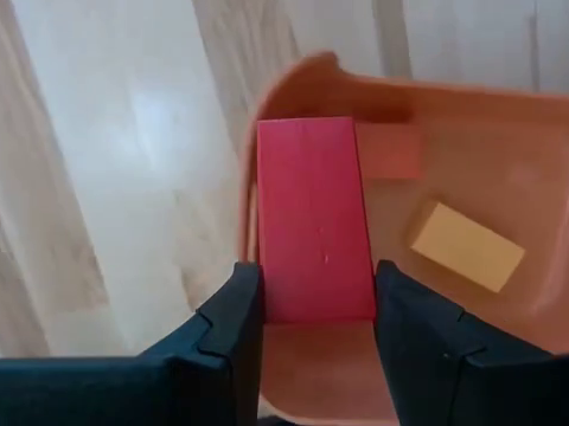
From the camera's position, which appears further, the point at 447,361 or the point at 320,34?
the point at 320,34

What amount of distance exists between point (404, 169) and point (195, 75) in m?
0.12

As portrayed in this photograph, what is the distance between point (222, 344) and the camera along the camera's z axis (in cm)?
6.2

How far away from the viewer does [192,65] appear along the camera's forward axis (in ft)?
0.65

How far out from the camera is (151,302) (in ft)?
0.71

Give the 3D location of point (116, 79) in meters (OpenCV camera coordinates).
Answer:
(-0.086, -0.068, 0.194)

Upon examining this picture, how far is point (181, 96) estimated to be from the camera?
199 mm

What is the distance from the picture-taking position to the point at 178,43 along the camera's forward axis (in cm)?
19.4

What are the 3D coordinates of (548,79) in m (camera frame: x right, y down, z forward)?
(0.149, -0.075, 0.217)

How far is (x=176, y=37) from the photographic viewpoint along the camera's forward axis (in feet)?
0.64

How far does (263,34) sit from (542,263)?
21.2cm

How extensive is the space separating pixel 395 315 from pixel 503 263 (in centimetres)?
16.9

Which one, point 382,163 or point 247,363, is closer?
point 247,363

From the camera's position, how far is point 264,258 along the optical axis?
101mm

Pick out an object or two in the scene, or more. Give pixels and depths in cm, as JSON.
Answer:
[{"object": "orange block", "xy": [467, 246], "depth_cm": 21.6}, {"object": "pink bar", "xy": [312, 220], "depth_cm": 10.4}, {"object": "salmon tray", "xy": [561, 225], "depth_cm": 23.1}]

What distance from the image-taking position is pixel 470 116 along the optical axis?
8.29 inches

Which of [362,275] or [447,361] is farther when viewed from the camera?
[362,275]

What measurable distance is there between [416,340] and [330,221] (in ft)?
0.13
